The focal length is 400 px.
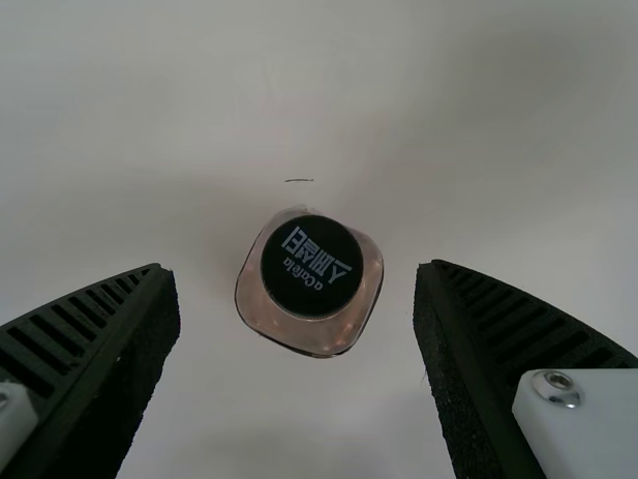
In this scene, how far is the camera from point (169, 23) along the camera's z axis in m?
0.36

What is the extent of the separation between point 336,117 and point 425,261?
0.14 metres

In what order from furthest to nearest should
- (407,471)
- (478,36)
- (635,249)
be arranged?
(478,36)
(635,249)
(407,471)

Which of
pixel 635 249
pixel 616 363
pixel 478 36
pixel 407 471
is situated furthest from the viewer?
pixel 478 36

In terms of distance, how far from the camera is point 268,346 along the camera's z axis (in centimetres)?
30.5

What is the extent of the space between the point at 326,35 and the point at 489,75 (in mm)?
153

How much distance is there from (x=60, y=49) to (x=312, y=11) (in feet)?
0.74

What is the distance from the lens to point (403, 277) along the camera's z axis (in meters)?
0.32

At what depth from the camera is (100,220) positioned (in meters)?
0.32

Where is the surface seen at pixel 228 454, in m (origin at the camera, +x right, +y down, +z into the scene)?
(-0.065, 0.153, 0.288)

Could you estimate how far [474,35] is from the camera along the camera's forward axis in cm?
37.1

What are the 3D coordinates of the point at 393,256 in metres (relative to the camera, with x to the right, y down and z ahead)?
(0.060, 0.013, 0.323)

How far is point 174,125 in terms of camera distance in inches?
13.36

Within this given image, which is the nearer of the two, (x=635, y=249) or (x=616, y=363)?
(x=616, y=363)

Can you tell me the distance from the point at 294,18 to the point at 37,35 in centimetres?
22.5

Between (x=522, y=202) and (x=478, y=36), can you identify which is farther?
(x=478, y=36)

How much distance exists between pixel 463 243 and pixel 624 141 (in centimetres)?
18.2

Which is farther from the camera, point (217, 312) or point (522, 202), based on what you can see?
point (522, 202)

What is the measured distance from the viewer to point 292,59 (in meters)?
0.36

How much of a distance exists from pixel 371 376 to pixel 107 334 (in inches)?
9.66

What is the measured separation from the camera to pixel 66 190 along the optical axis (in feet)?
1.06

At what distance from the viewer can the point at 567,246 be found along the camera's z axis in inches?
13.02

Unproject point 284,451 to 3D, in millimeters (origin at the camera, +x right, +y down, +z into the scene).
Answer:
(-24, 152, 289)
